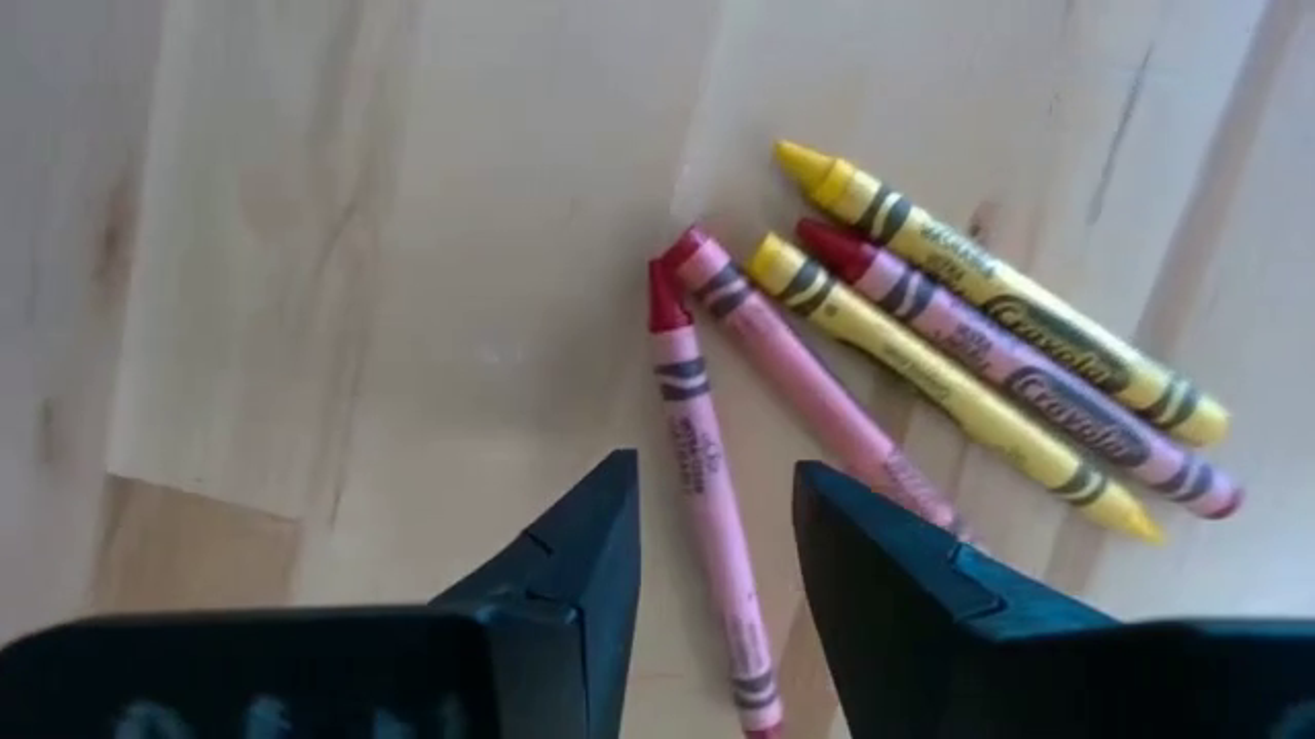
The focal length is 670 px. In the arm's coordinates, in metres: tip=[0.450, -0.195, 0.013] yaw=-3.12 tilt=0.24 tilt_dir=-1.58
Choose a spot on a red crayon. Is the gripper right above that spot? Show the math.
Red crayon: pixel (701, 493)
Where the gripper would land: (730, 466)
Gap right in the picture ≈ -0.005 m
Gap up in the picture ≈ -0.005 m
Picture right, in the arm's axes = (cos(yaw), sin(yaw)) = (cos(-3.12), sin(-3.12)) = (-1.000, -0.022)
Picture up, in the arm's axes = (-sin(yaw), cos(yaw)) = (0.022, -1.000)
Move = gap right × picture right + gap up × picture up = -0.005 × (-1.000, -0.022) + (-0.005) × (0.022, -1.000) = (0.005, 0.005) m
Target = tip + move = (0.450, -0.195) + (0.005, 0.005) = (0.455, -0.190) m
Distance to move = √(0.005² + 0.005²) = 0.007 m
Lined up (within 0.02 m)? 0.007 < 0.02, so yes
